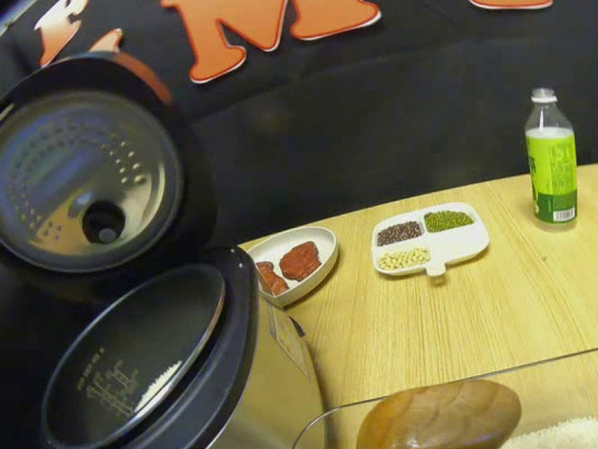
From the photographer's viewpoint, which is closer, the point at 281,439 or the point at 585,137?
the point at 281,439

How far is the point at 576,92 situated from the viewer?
0.492 m

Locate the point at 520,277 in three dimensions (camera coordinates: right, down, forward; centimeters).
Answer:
(24.5, 6.0, 34.0)

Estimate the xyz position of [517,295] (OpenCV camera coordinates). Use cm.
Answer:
(22.7, 7.9, 31.8)

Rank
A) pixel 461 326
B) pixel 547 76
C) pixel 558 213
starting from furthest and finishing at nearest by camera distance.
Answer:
1. pixel 547 76
2. pixel 558 213
3. pixel 461 326

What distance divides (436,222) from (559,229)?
0.595 ft

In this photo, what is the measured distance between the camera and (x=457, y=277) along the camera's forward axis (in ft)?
1.281

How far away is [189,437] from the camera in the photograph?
149mm

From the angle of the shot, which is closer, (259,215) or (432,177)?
(432,177)

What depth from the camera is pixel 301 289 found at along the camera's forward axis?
19.01 inches

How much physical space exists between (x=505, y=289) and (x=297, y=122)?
49.4 cm

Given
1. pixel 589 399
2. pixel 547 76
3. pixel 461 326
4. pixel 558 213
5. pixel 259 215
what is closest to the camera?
pixel 589 399

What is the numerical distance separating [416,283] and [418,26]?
50.7 centimetres

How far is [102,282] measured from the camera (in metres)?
0.338

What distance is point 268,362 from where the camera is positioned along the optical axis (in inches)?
8.44

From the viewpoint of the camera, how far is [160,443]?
0.487ft

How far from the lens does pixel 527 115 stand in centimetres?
55.0

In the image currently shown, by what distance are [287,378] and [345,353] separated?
0.471ft

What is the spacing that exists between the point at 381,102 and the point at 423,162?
156 millimetres

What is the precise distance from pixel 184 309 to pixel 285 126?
0.460m

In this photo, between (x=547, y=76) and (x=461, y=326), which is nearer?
(x=461, y=326)

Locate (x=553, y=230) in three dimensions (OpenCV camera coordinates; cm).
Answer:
(33.0, -0.6, 38.6)

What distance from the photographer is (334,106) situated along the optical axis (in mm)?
633
